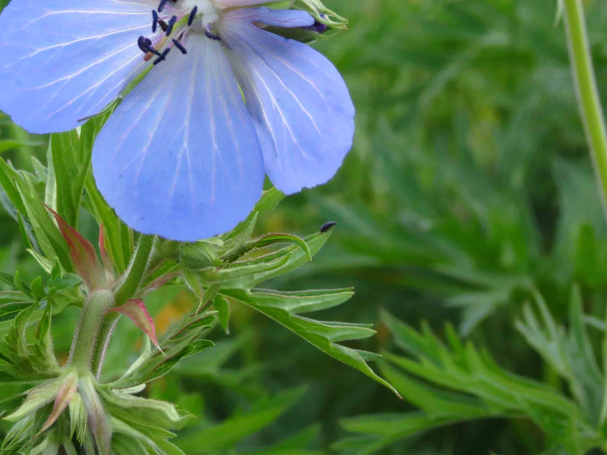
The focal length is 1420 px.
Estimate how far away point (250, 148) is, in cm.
14.3
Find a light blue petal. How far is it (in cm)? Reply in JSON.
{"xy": [181, 149], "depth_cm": 14.4}
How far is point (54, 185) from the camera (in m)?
0.16
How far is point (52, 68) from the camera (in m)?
0.15
